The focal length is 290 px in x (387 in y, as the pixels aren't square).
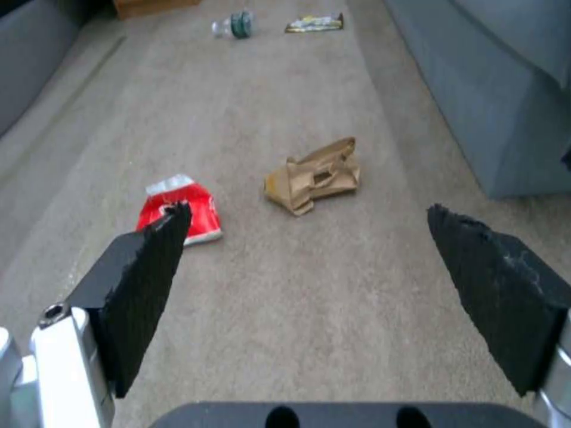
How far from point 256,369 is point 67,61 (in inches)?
52.26

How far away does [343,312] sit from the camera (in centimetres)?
40.5

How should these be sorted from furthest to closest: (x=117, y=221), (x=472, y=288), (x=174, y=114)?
(x=174, y=114), (x=117, y=221), (x=472, y=288)

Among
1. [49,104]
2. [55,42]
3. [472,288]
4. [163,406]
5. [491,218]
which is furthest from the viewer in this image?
[55,42]

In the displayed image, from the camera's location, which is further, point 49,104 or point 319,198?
point 49,104

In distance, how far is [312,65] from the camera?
0.847 meters

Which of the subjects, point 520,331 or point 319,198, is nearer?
point 520,331

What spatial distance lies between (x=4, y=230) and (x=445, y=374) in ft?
2.754

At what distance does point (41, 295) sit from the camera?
50.0 cm

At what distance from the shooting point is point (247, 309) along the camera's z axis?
16.89 inches

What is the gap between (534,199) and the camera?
46.4 cm

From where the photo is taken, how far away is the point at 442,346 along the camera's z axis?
360 mm

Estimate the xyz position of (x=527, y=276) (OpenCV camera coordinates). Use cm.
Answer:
(6.4, 1.2, 7.6)

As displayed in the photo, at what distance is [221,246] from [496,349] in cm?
45.3

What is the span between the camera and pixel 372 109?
677 mm

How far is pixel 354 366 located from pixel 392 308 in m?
0.085

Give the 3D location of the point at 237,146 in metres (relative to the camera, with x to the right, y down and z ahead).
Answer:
(-0.111, -0.115, 0.669)

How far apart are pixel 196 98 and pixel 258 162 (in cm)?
33.3

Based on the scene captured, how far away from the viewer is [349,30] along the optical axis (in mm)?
951

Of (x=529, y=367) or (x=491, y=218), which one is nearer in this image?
(x=529, y=367)

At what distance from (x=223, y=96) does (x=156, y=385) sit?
0.603m

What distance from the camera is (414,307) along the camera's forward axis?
1.292 ft

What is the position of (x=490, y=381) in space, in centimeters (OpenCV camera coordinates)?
(23.7, 14.5, 33.1)
